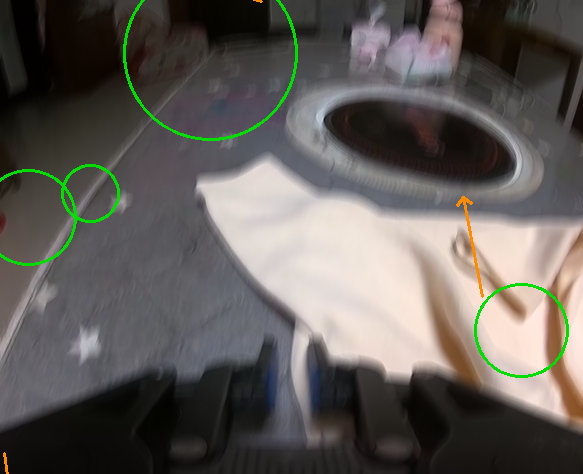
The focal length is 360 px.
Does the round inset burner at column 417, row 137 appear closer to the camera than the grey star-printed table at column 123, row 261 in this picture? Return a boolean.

False

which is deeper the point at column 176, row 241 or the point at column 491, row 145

point at column 491, row 145

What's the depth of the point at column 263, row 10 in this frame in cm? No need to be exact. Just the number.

381

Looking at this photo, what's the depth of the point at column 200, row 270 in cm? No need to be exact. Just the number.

22

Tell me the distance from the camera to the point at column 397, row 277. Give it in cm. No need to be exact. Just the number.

19

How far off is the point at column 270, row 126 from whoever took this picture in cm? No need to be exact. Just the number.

38

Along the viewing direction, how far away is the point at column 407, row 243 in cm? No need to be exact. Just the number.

21

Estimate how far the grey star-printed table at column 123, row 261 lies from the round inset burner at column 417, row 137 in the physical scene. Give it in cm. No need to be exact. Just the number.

32

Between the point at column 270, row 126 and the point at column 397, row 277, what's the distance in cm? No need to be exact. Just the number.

25

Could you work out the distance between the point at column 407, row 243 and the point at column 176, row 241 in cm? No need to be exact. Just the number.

15

